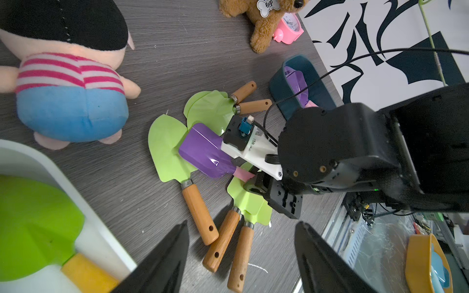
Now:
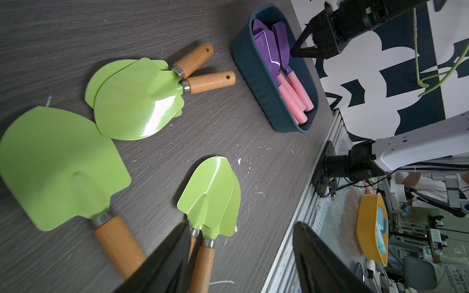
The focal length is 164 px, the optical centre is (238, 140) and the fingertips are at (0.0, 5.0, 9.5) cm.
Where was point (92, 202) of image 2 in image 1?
[183, 172]
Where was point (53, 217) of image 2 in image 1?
[165, 176]
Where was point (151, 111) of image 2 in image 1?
[217, 122]
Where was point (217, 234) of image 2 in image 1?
[255, 221]
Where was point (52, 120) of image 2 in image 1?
[169, 122]
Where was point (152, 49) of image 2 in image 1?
[218, 86]
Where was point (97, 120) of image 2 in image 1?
[188, 125]
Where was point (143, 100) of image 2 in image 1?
[213, 115]
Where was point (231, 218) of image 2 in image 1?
[266, 212]
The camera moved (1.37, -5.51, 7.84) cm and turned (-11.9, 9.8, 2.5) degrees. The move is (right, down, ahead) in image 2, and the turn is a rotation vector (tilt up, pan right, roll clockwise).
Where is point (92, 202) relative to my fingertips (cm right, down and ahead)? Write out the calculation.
Same point in image 1: (183, 172)
Lens distortion: small
With the camera's turn undone = (183, 172) rotated by (11.9, -9.8, -2.5) degrees = (152, 142)
Disparity in x = 152 - 92 = 60 px
Pixels from centre = 152 - 238 = -86 px
Depth = (focal length * move right - pixels from centre * move ahead) / disparity = (164 * 1.37 - (-86) * 7.84) / 60 = (224.68 - (-674.24)) / 60 = 898.92 / 60 = 15.0 cm
Right of the camera: about -13.4 cm
Down from the camera: about 5.3 cm
From the fingertips = (right, down, depth) - fingertips = (-13.4, 5.3, 15.0) - (0.0, 5.0, 9.5) = (-13.4, 0.3, 5.5) cm
Between the fingers? no
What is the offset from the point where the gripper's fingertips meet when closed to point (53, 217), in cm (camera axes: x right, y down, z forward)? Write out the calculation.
Same point in image 1: (165, 176)
Lens distortion: small
With the camera's turn undone = (165, 176) rotated by (11.9, -9.8, -2.5) degrees = (132, 147)
Disparity in x = 132 - 53 = 79 px
Pixels from centre = 132 - 238 = -106 px
Depth = (focal length * move right - pixels from centre * move ahead) / disparity = (164 * 1.37 - (-106) * 7.84) / 79 = (224.68 - (-831.04)) / 79 = 1055.72 / 79 = 13.4 cm
Right of the camera: about -15.1 cm
Down from the camera: about 5.9 cm
From the fingertips = (right, down, depth) - fingertips = (-15.1, 5.9, 13.4) - (0.0, 5.0, 9.5) = (-15.1, 0.9, 3.9) cm
Between the fingers? no
